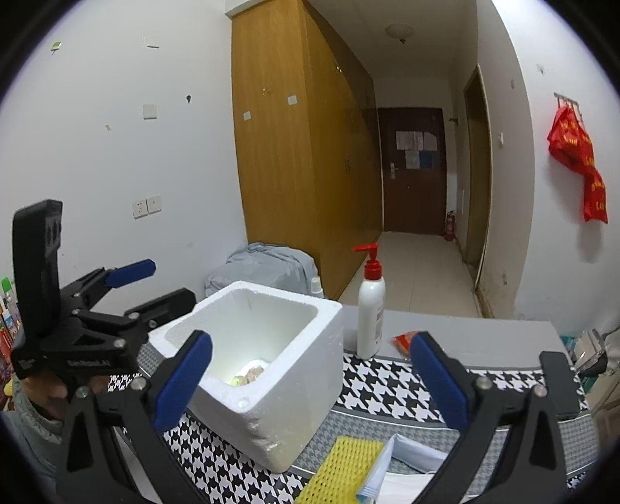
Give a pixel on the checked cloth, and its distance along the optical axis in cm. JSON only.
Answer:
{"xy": [391, 391], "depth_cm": 31.3}

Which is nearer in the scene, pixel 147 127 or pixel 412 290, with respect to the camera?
pixel 147 127

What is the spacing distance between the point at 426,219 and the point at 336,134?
245.4cm

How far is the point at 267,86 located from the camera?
1.222 metres

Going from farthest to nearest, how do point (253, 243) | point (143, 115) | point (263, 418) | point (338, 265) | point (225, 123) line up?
point (338, 265), point (253, 243), point (225, 123), point (143, 115), point (263, 418)

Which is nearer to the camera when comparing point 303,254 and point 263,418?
point 263,418

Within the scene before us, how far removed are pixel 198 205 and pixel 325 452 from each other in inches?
55.54

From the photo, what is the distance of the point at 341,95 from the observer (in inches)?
65.77

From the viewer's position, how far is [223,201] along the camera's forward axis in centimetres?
149.0

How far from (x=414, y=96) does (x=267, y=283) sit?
356.7cm

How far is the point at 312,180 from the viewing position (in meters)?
1.380

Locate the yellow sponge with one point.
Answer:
(341,468)

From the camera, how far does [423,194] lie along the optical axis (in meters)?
3.305

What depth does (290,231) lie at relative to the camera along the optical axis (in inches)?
62.43

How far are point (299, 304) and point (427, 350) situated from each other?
0.213 m

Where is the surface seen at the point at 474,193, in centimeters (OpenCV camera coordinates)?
(179.4, -77.5, 207.0)

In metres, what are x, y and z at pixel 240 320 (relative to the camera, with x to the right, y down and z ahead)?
(-0.109, 0.088, 0.350)

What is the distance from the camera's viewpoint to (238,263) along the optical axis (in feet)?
4.997

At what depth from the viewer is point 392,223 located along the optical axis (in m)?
3.711

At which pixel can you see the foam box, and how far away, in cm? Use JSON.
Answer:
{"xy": [271, 387], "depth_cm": 16.5}
